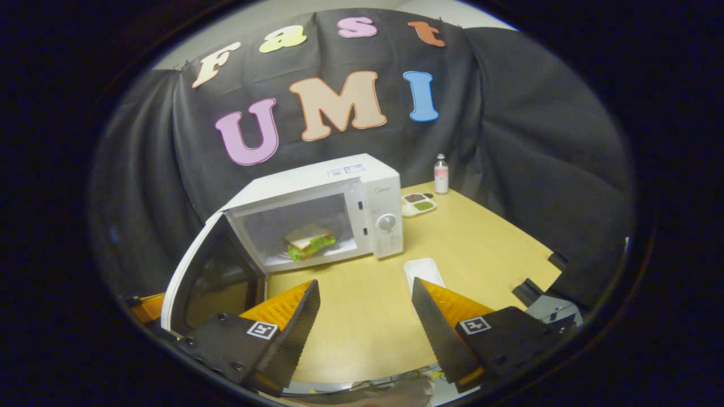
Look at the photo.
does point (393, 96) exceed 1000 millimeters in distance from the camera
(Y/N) N
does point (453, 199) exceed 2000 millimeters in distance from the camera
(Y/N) N
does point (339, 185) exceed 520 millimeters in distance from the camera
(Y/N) N
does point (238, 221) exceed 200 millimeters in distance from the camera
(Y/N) Y
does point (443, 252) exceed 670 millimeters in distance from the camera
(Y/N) N
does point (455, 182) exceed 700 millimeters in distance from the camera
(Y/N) Y
